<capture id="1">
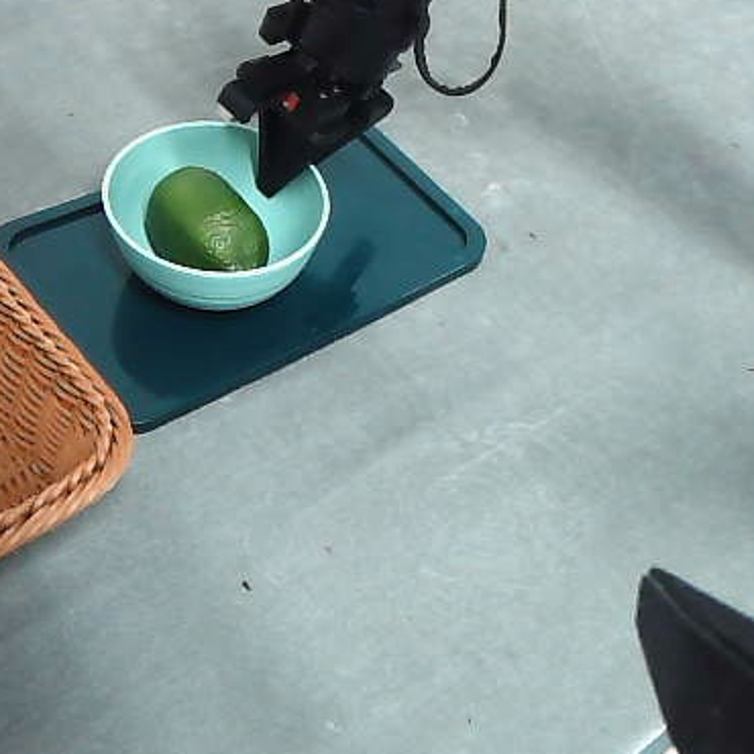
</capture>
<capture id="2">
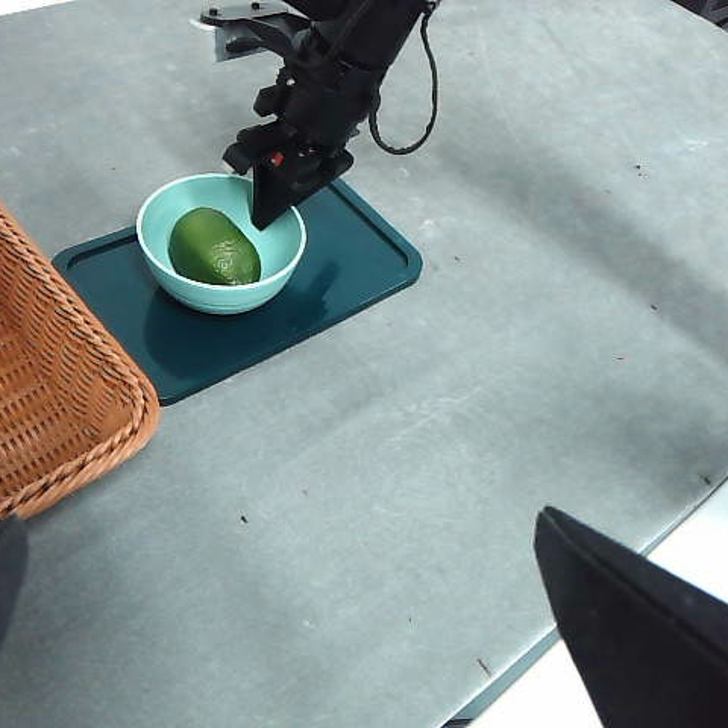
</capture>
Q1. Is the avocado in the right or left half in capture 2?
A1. left

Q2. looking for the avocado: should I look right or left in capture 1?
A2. left

